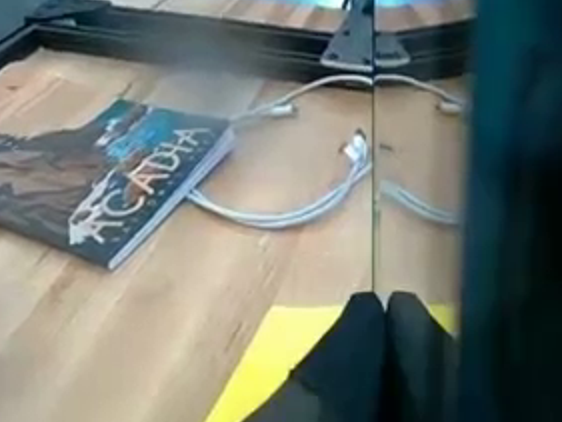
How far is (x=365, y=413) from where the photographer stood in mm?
67

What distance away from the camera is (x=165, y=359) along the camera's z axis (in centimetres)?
35.1

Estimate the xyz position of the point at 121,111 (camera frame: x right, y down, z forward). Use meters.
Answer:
(-0.125, -0.079, 0.531)

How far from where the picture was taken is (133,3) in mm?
722

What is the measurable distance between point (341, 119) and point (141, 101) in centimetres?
16.9

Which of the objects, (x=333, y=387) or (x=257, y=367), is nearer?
(x=333, y=387)

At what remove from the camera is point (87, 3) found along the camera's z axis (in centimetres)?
69.0

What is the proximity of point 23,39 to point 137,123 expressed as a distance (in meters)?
0.199

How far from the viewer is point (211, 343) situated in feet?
1.177

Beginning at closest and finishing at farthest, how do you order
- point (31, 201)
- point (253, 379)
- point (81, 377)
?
point (253, 379), point (81, 377), point (31, 201)

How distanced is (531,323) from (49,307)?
37.2 cm

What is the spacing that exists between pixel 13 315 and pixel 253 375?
0.155 metres

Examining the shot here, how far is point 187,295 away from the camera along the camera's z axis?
38.9cm

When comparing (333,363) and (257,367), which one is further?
(257,367)

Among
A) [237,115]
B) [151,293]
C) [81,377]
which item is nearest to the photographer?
[81,377]

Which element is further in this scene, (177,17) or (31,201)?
(177,17)

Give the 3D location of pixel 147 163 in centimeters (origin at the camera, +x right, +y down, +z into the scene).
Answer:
(-9.4, -3.4, 47.7)

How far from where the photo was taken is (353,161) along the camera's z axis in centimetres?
48.6

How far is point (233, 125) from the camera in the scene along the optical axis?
494 mm

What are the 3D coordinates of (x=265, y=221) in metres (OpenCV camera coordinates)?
(-0.009, 0.007, 0.435)

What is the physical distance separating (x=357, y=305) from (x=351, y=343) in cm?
1.6

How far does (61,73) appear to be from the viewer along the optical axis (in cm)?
59.4

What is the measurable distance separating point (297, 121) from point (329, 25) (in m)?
0.182
